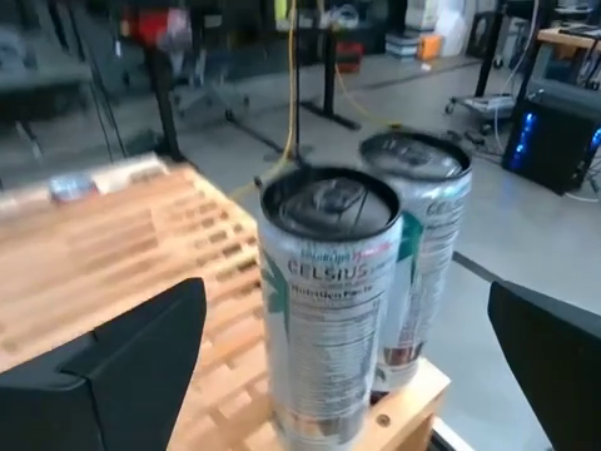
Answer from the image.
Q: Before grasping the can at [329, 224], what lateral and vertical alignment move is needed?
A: Left 0.7 cm, then up 0.4 cm.
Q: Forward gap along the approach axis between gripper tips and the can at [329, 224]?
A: Approximately 4.2 cm.
